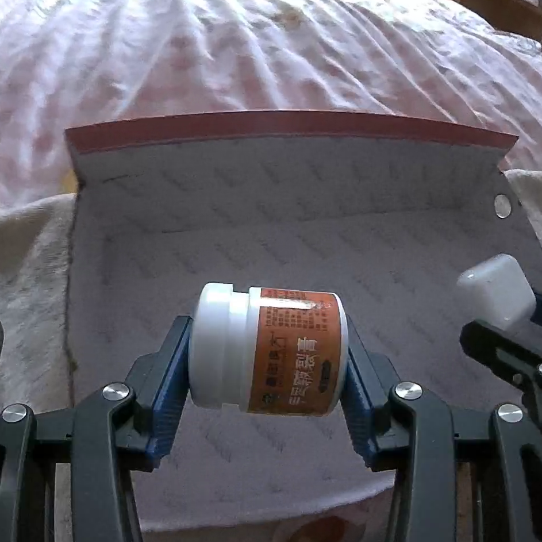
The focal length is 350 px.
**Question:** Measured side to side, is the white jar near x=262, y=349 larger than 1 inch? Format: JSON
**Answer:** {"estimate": true}

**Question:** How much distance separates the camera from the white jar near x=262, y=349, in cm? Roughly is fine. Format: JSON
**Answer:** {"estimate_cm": 9}

